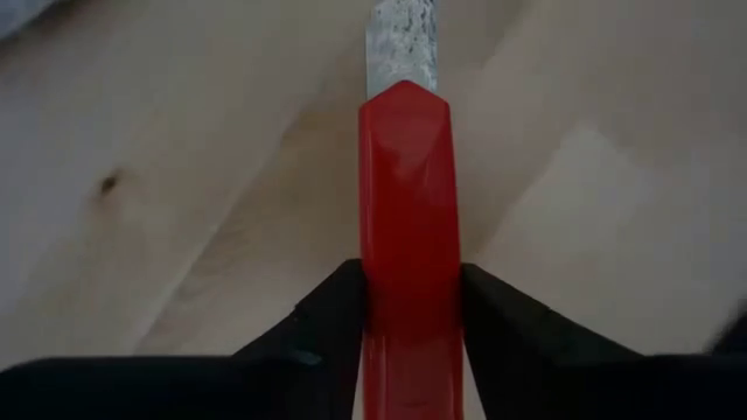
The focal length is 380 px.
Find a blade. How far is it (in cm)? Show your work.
Position in the image: (400, 30)
Opposite edges: (365, 49), (435, 48)
Apparent span = √((435 − 365)² + (49 − 48)²) = 70 px
Real span ≈ 2.0 cm
Depth = focal length × real span / apparent span = 380 × 2.0 / 70 = 10.9 cm
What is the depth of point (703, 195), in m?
0.147
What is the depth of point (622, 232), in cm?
14.6
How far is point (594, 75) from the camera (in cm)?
13.3
